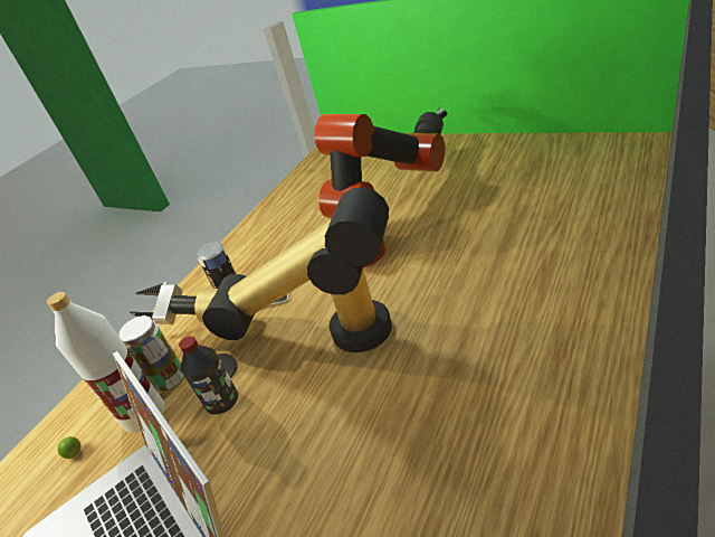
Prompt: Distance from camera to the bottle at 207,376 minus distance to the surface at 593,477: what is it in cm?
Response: Roughly 19.7 centimetres.

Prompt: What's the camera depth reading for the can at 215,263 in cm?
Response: Roughly 125.9 centimetres.

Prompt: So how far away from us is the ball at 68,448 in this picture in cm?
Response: Roughly 100.4 centimetres.

